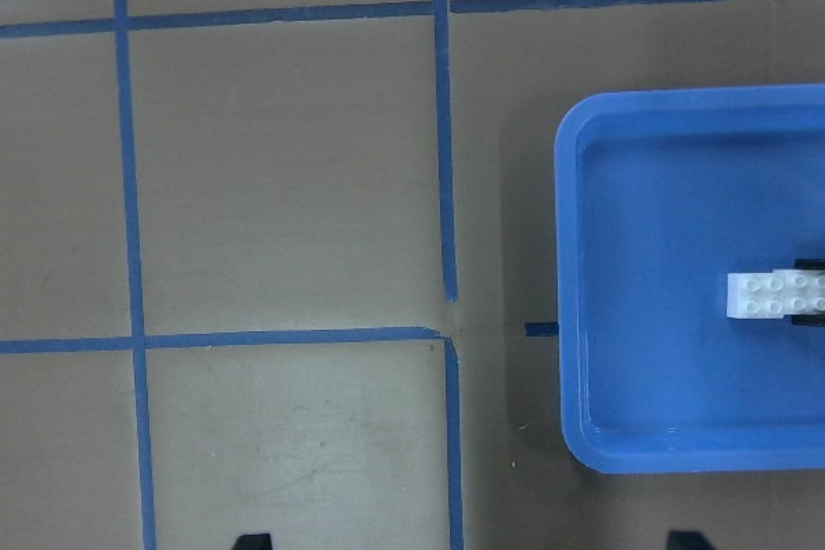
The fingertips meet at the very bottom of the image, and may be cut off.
from the fingertips, is the blue tray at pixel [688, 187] under 17 centimetres away
(Y/N)
Answer: N
